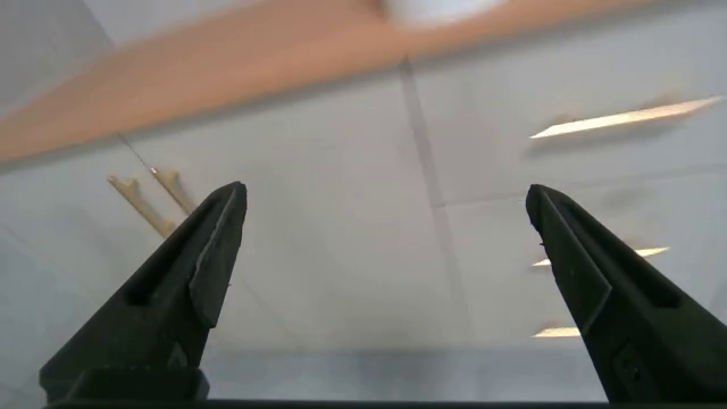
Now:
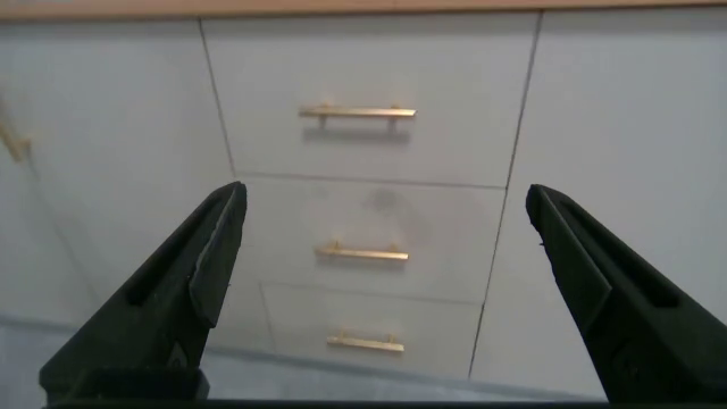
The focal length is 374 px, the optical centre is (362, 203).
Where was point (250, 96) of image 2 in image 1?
[469, 127]
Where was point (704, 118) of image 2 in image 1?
out of view
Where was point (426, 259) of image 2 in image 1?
[662, 244]
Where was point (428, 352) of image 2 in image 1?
hidden
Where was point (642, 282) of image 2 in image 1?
on the gripper
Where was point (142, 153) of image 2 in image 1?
[337, 206]
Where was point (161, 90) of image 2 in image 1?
[363, 143]
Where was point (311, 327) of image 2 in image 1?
[509, 323]
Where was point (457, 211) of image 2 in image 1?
[717, 192]
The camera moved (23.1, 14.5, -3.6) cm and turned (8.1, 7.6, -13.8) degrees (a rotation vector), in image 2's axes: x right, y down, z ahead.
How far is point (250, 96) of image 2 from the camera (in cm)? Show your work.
In image 1: (469, 127)
Lens distortion: small
Without the rotation = (469, 127) rotated by (-8.1, -7.6, 13.8) degrees = (424, 202)
Parallax in x = 424 − 250 = 174 px
Pixels from centre = 424 − 362 = 62 px
Depth = (focal length × move right − pixels from centre × move ahead) / parallax = (374 × 23.1 − 62 × (-3.6)) / 174 = (8639.4 − (-223.2)) / 174 = 8862.6 / 174 = 50.9 cm
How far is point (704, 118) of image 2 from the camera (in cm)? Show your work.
In image 1: out of view, so can't triangulate
Depth ≈ 42.8 cm
